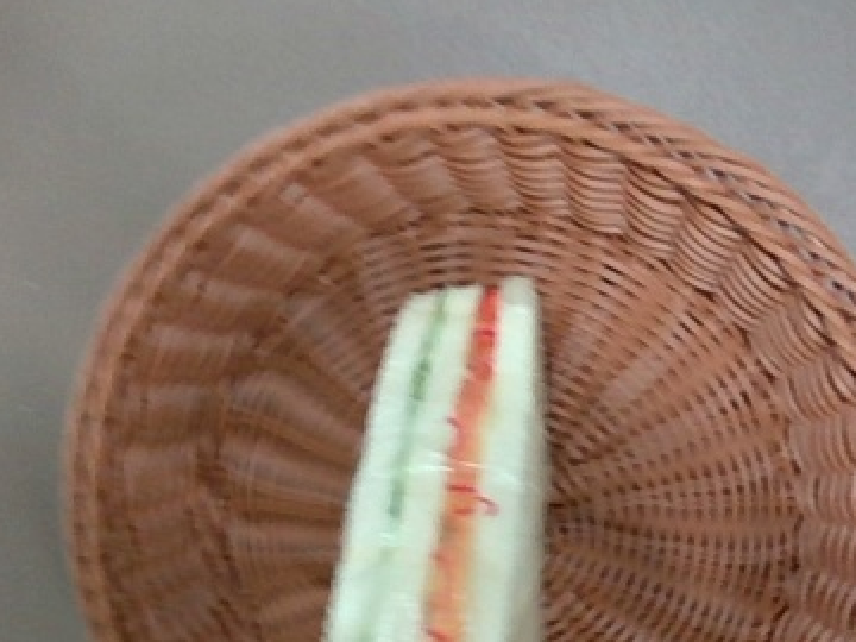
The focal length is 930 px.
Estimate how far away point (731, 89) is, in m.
0.316
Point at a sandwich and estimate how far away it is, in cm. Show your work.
Pixel: (445, 517)
Endpoints: (343, 525), (542, 530)
Size in pixels = √((542 − 343)² + (530 − 525)²) = 199 px
Actual size ≈ 5.8 cm
Distance = focal length × actual size / size in pixels = 930 × 5.8 / 199 = 27.1 cm
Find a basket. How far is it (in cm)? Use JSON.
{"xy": [743, 433], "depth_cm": 32.5}
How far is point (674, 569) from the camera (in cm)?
33.5
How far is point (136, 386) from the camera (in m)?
0.319
